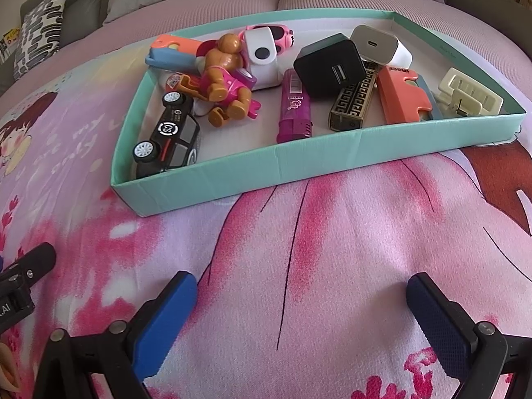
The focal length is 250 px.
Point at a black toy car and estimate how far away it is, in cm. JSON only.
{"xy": [168, 139], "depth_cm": 11.5}
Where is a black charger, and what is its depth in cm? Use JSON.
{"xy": [330, 69], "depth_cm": 14.6}
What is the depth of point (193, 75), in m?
0.172
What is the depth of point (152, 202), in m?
0.114
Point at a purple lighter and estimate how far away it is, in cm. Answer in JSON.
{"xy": [292, 106], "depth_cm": 15.0}
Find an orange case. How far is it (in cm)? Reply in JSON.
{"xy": [401, 94], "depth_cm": 14.4}
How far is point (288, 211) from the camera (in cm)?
12.5
